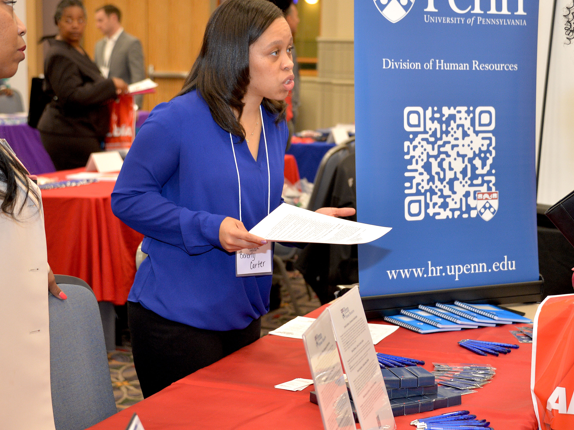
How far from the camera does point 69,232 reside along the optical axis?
141 inches

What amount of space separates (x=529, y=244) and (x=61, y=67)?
3244mm

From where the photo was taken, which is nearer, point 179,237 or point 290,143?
point 179,237

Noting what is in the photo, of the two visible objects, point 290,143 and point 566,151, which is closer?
point 566,151

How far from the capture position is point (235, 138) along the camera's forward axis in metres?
1.75

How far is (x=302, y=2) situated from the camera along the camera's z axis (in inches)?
423

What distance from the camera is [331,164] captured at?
11.1 ft

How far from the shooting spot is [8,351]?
1189mm

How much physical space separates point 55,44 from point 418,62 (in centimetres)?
311

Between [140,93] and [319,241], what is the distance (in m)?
4.82

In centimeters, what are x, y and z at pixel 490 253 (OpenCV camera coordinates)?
(62, 12, 206)

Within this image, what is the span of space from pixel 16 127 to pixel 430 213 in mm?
5546

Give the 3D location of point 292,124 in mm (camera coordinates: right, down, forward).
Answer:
(39, -664, 5013)

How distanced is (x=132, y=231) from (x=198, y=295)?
2.01m

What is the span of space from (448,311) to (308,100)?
6.93 m

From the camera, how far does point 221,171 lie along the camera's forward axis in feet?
5.65

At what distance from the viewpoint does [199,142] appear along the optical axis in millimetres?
1696

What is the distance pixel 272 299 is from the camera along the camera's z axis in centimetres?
449

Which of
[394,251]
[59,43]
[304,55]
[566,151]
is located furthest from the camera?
[304,55]

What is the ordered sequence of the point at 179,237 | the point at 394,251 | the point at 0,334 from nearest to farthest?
the point at 0,334 → the point at 179,237 → the point at 394,251

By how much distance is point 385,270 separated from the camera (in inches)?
77.7

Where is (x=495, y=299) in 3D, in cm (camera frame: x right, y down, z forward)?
(64, 26, 207)

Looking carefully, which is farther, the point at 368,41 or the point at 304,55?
the point at 304,55
